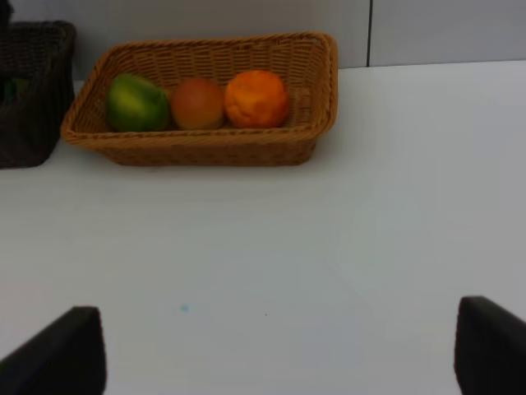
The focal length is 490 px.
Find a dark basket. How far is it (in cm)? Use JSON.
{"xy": [35, 48], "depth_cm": 66.3}
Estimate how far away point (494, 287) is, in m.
0.422
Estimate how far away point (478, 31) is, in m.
0.622
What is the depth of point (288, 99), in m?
0.565
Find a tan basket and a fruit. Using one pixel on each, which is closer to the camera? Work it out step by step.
Tan basket: at (304, 58), depth ≈ 62.9 cm
Fruit: at (256, 96), depth ≈ 53.8 cm
Compare the depths: 53.8 < 62.9
Answer: fruit
